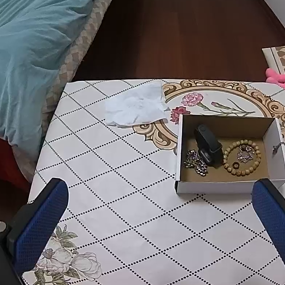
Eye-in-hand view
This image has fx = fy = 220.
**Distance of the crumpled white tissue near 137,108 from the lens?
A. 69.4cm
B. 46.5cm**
B

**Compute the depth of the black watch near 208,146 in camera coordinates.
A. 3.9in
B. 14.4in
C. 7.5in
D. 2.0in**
B

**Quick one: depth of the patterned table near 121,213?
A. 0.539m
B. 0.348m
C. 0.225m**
B

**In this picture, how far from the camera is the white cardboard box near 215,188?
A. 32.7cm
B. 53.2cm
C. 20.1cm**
A

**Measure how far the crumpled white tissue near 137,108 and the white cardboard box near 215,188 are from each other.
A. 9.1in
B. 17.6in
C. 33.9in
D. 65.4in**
A

